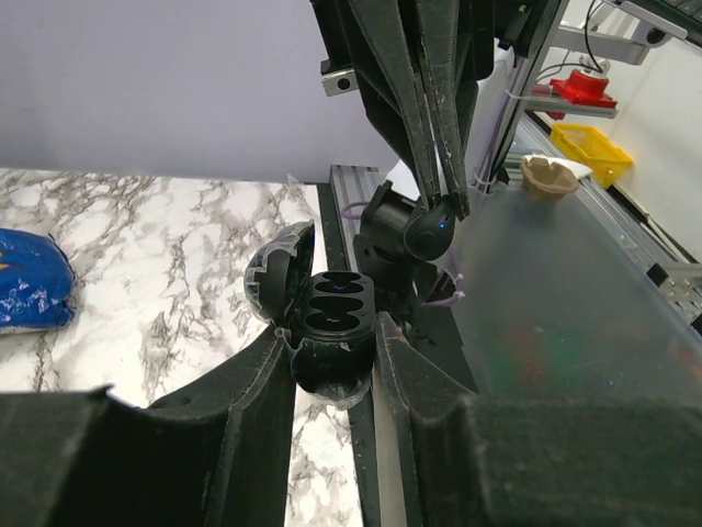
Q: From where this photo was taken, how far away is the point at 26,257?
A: 46.7 centimetres.
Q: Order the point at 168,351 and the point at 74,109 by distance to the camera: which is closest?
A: The point at 168,351.
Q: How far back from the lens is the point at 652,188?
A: 241.1 centimetres.
